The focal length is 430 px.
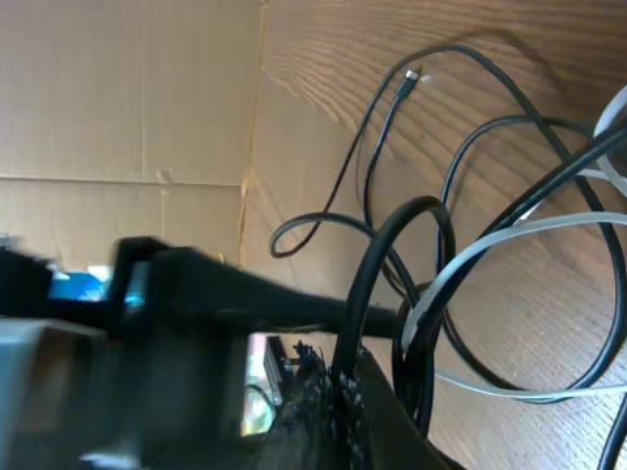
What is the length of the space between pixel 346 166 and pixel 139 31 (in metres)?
0.56

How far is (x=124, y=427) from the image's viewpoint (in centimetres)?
13.1

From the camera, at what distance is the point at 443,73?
0.986ft

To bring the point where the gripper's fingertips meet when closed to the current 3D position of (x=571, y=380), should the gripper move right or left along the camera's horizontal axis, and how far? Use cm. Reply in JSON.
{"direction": "right", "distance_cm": 12.6}

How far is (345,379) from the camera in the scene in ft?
0.27

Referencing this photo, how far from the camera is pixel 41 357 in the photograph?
9.7 cm

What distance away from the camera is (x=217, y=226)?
999mm

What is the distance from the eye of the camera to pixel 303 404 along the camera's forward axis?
2.91 inches

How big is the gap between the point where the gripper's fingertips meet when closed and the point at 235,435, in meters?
0.06

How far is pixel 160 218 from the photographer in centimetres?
95.4

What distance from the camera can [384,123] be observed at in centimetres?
37.7

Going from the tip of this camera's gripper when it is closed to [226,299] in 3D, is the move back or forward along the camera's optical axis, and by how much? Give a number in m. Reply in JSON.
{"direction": "forward", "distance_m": 0.047}

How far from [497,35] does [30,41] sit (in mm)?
805

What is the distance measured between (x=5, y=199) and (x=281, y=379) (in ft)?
2.18

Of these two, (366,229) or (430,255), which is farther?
(366,229)

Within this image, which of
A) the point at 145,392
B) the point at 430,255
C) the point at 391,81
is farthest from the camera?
the point at 391,81

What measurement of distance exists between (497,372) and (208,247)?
84.7 cm

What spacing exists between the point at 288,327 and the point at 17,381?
2.94 inches

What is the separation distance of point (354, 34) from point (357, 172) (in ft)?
0.48

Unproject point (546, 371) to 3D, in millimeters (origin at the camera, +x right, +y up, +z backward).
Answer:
(124, -73, -220)

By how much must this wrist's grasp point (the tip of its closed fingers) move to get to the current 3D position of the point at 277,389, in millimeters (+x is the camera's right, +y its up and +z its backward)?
(-56, -197, -541)

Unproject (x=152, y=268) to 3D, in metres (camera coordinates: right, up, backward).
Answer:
(-0.056, -0.012, -0.149)

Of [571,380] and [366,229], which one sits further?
[366,229]

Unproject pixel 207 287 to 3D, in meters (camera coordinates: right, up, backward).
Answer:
(-0.035, -0.018, -0.144)

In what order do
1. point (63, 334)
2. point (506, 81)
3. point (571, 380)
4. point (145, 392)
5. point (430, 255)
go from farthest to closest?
1. point (430, 255)
2. point (506, 81)
3. point (571, 380)
4. point (145, 392)
5. point (63, 334)

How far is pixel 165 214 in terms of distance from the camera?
95.1cm

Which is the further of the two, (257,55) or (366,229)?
(257,55)
